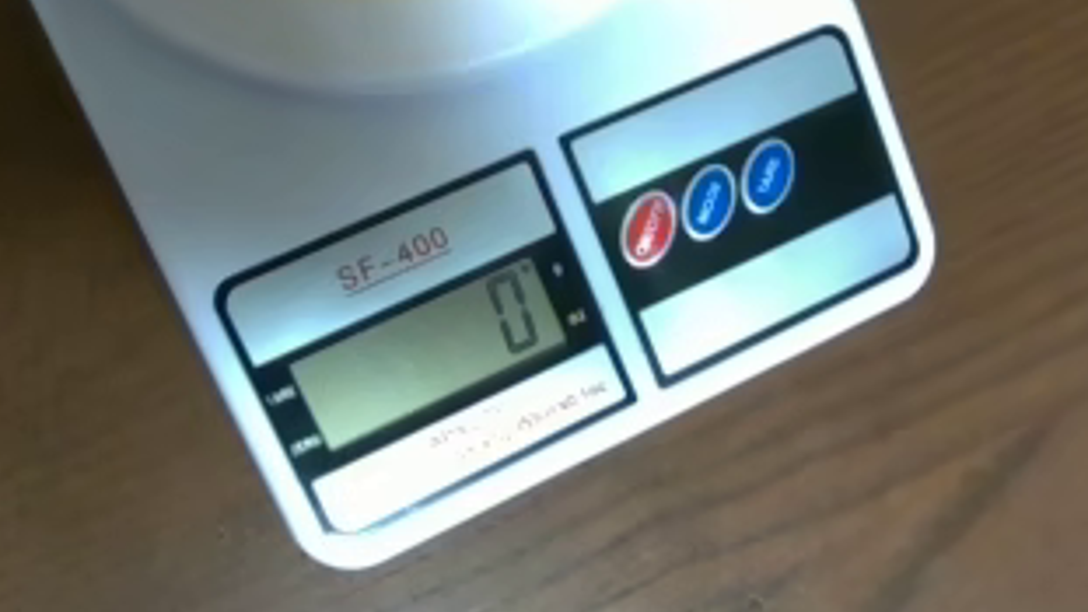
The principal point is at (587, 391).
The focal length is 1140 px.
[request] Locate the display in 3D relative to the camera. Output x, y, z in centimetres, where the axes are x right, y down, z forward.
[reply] (-2.1, -1.2, 22.4)
